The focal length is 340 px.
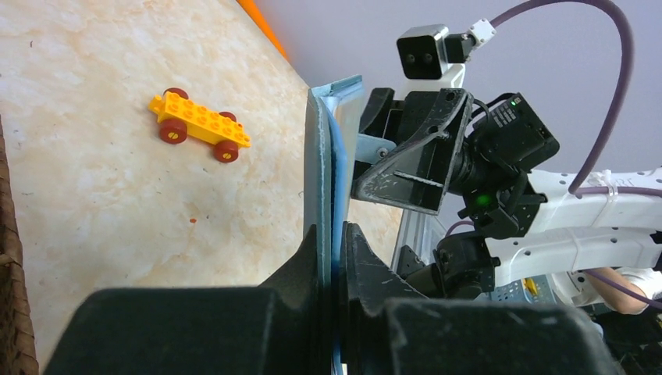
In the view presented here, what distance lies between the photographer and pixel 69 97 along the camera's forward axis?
0.306m

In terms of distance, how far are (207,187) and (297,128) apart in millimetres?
239

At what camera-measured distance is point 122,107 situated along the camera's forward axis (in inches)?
13.44

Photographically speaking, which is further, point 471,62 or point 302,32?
point 302,32

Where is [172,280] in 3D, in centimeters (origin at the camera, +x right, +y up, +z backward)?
(-14.2, -8.1, -29.1)

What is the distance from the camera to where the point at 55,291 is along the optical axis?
22.8 centimetres

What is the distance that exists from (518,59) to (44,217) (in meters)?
0.712

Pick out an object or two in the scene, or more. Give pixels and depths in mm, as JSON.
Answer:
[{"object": "holder", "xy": [322, 156], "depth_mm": 101}, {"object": "yellow toy car", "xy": [199, 125], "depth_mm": 370}]

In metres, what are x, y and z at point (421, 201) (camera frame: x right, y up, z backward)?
(0.066, -0.011, -0.265)

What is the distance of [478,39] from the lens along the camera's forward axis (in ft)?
0.950

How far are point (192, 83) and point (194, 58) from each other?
53mm

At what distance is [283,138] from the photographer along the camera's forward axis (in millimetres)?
530

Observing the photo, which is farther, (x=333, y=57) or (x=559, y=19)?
(x=333, y=57)

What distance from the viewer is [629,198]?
36.6 cm

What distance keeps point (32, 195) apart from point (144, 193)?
80 millimetres

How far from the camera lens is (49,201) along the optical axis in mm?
253

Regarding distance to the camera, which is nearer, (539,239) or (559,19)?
(539,239)

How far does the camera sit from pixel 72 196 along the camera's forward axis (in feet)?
0.874
